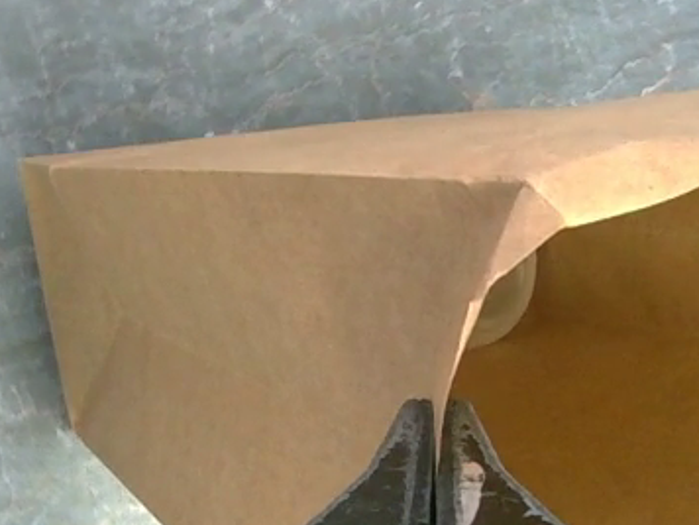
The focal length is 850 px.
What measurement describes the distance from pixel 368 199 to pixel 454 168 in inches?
0.64

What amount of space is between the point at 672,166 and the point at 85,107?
0.318 m

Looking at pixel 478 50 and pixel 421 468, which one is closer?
pixel 421 468

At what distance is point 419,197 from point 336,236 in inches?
0.94

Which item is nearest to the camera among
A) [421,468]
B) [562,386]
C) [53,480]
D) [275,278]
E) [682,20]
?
[421,468]

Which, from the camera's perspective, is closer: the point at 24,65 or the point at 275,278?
the point at 275,278

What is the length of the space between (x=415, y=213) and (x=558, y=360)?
262mm

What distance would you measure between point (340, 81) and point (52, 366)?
20.5 centimetres

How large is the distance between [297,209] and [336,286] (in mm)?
17

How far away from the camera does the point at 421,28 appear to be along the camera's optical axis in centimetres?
49.1

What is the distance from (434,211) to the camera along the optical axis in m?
0.129

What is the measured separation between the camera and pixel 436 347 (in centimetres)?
13.2

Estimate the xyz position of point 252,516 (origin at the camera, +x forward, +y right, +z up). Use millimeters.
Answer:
(206, -23, -61)

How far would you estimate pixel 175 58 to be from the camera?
0.421m

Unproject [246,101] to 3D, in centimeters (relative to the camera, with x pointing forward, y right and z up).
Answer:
(43.6, -4.9, 7.9)

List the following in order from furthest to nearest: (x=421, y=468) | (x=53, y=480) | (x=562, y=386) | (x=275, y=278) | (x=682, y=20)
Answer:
(x=682, y=20) → (x=53, y=480) → (x=562, y=386) → (x=275, y=278) → (x=421, y=468)

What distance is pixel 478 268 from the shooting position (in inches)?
4.80

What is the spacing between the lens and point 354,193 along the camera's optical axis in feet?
0.474

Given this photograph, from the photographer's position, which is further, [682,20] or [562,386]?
[682,20]

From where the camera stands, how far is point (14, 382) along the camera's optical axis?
0.374 meters

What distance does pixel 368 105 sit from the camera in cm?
46.9

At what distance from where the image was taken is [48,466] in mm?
377

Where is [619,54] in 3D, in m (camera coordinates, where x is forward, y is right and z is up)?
(0.569, 0.185, 0.142)
